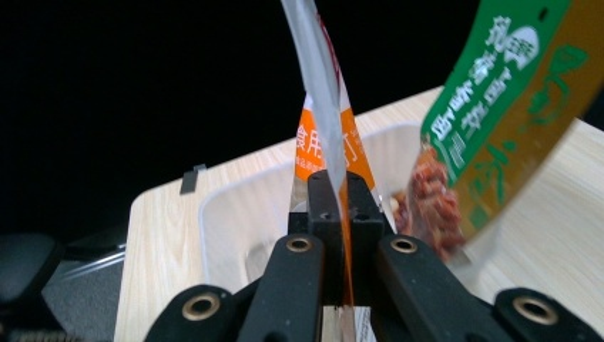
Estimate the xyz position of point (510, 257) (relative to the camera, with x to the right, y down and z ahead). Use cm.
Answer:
(19.8, 8.2, 29.1)

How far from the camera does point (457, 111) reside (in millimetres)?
258

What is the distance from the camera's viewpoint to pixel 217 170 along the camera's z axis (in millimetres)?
465

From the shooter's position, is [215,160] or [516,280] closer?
[516,280]

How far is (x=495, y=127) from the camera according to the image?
20.2 centimetres

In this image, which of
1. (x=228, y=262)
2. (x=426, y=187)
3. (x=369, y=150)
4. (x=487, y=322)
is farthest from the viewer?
(x=369, y=150)

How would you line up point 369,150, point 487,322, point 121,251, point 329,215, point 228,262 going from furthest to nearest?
point 121,251 > point 369,150 > point 228,262 > point 329,215 > point 487,322

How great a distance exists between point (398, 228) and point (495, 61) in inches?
7.10

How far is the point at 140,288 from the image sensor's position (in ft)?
1.117

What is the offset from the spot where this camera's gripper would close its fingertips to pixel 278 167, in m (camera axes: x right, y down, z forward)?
(-0.031, -0.010, 0.191)

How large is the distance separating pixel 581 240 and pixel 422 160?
0.169m

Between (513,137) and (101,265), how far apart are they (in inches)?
55.40

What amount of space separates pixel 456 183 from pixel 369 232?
0.179m

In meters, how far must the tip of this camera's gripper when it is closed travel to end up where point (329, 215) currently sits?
0.032

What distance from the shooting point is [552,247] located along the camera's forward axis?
0.292 meters

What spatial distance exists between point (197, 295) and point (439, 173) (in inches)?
9.43

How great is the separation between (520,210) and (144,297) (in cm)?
41.2

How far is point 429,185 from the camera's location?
26.6cm

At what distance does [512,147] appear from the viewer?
18.2 centimetres

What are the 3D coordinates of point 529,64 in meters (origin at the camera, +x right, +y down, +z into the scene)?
(0.138, -0.064, 0.186)

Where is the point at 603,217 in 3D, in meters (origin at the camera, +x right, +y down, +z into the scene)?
(0.297, 0.046, 0.304)

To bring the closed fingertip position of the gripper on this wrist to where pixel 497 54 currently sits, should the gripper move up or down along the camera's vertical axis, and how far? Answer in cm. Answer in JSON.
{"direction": "up", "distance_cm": 9.1}

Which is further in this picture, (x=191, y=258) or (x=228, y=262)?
(x=191, y=258)

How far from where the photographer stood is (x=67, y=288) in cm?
113.9

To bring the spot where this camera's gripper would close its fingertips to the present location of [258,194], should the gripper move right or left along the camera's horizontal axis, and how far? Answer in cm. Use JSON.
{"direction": "left", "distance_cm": 5.2}

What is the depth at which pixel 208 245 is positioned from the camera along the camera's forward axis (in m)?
0.262

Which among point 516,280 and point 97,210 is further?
point 97,210
